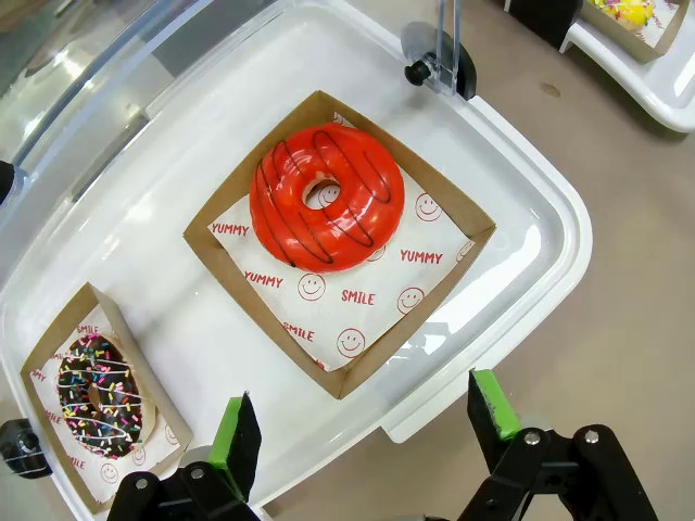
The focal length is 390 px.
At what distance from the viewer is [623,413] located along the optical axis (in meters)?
0.209

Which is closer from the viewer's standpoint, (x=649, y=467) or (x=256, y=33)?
(x=649, y=467)

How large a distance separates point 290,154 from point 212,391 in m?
0.161

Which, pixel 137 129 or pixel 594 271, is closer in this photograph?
pixel 594 271

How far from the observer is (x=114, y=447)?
23.2 cm

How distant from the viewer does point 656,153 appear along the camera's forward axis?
0.228 m

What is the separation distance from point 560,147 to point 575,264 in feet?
0.303

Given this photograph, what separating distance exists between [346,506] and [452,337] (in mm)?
135

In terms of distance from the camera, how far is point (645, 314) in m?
0.216

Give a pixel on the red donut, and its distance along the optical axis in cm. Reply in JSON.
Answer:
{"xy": [327, 198], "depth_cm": 23.3}

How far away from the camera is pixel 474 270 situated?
22.8 centimetres

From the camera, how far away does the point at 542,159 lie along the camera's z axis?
217mm

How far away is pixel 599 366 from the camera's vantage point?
0.217 metres

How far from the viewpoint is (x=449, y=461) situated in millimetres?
225

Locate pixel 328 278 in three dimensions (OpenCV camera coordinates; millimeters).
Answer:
(-11, 8, 234)

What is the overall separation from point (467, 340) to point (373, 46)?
21.1cm

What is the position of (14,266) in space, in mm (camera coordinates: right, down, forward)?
(-311, 1, 274)
